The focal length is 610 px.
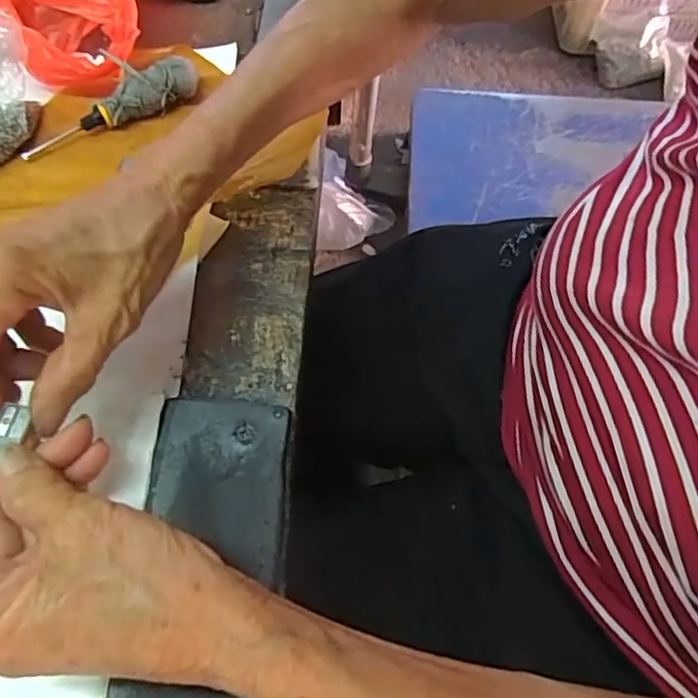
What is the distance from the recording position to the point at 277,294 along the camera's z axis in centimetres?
32.5

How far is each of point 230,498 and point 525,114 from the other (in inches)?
44.48

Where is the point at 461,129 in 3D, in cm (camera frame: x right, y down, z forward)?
(20.9, -41.8, 114.0)

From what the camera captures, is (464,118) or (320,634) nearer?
(320,634)

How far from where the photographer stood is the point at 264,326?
0.316 metres

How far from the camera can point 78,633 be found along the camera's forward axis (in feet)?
0.625

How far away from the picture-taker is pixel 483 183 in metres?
1.097

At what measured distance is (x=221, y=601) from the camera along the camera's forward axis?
200 millimetres

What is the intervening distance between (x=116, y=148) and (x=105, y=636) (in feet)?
0.954

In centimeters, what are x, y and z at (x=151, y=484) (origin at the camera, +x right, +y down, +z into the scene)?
(-8.6, 5.7, 26.5)

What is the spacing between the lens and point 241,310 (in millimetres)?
319

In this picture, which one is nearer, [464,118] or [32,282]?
[32,282]

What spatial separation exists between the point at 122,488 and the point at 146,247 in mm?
113

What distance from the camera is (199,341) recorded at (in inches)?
12.15

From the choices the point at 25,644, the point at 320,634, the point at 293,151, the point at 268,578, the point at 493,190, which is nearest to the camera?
the point at 25,644

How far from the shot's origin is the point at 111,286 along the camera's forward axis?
223mm

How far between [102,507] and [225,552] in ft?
0.215

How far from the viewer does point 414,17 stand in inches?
11.71

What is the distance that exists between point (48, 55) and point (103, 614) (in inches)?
13.31

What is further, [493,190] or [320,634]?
[493,190]

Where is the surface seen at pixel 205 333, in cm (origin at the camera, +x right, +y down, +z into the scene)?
(-7.5, -0.9, 31.1)

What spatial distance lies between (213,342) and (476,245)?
23.3 centimetres

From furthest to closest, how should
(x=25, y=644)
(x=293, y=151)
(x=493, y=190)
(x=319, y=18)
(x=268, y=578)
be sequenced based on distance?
1. (x=493, y=190)
2. (x=293, y=151)
3. (x=319, y=18)
4. (x=268, y=578)
5. (x=25, y=644)
